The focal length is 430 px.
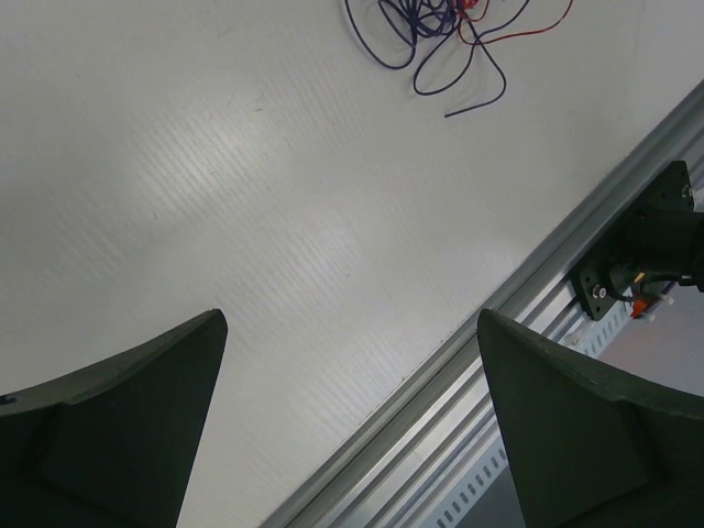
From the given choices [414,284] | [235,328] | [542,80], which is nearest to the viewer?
[235,328]

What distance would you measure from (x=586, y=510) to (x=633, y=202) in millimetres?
454

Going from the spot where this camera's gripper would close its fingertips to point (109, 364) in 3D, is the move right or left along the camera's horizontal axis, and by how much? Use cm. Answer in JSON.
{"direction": "left", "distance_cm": 5.3}

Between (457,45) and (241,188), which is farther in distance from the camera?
(457,45)

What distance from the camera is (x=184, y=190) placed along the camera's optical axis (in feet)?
0.792

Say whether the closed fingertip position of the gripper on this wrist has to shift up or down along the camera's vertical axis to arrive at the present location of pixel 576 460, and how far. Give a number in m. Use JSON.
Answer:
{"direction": "down", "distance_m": 0.020}

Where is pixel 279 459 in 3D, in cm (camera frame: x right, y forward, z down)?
(-5.3, 30.3, 13.3)

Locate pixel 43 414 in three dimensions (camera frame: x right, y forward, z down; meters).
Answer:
(-0.047, 0.065, 0.022)

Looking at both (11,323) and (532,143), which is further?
(532,143)

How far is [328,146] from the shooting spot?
10.91 inches

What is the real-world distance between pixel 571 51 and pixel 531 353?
1.186 ft

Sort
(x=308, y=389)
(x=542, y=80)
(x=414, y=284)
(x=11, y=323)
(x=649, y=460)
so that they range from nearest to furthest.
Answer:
(x=649, y=460) < (x=11, y=323) < (x=308, y=389) < (x=414, y=284) < (x=542, y=80)

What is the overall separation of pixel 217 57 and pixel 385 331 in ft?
0.693

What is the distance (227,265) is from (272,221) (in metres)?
0.038

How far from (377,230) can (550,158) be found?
18.5 cm

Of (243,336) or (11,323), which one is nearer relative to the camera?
(11,323)

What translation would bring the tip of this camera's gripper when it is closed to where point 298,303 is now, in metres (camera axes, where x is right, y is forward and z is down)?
(-0.035, 0.138, 0.004)

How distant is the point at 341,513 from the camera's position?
13.23 inches

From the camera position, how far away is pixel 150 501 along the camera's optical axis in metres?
0.097

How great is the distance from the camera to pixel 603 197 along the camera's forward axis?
1.388ft

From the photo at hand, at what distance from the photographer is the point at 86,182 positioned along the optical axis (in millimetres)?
219

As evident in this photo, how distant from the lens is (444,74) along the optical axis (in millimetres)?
308

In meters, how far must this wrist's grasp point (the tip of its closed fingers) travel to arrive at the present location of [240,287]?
0.136

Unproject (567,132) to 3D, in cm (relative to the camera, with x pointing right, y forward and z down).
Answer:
(18.9, 38.1, -12.3)

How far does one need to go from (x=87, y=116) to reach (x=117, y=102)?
1.6cm

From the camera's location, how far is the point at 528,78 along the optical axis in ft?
1.140

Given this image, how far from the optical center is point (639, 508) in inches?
2.69
